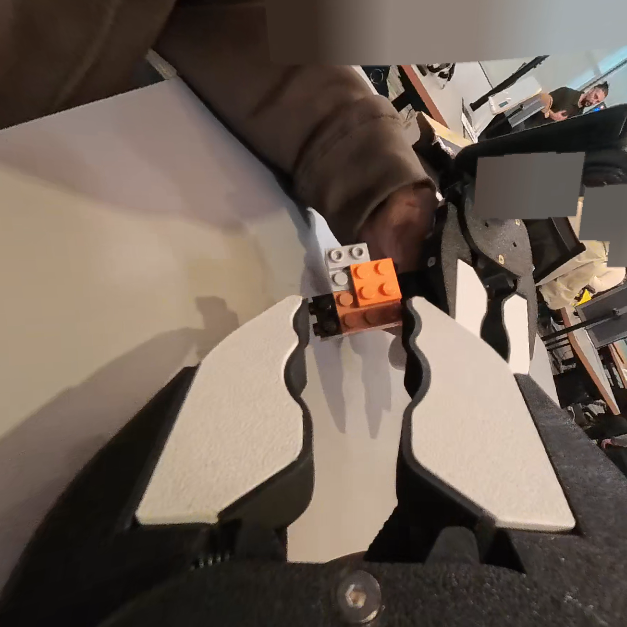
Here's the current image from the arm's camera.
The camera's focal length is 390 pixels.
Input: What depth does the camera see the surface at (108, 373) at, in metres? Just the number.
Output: 0.170
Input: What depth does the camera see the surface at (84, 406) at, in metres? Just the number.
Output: 0.158
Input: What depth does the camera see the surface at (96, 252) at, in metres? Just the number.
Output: 0.189
